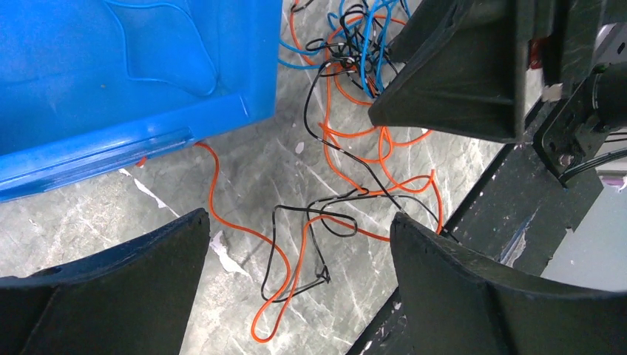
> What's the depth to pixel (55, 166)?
Approximately 12.3 centimeters
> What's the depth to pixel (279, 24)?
Approximately 10.8 centimeters
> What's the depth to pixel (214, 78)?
Approximately 19.0 centimeters
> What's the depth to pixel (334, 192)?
Approximately 22.8 centimeters
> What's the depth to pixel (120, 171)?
Approximately 17.8 centimeters
